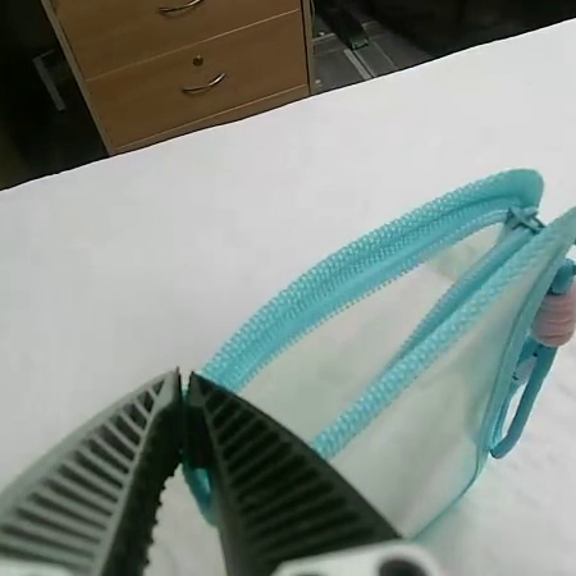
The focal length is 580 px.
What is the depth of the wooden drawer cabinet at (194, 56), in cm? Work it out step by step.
Actual span ≈ 68.5 cm
Edge pixels: (67, 56), (310, 56)
Span in pixels = 310 - 67 = 243 px
Distance from the camera = focal length · actual span / span in pixels = 580 · 68.5 / 243 = 163.5 cm
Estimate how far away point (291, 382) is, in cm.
42.1
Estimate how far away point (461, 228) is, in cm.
16.4
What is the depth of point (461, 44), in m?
2.22
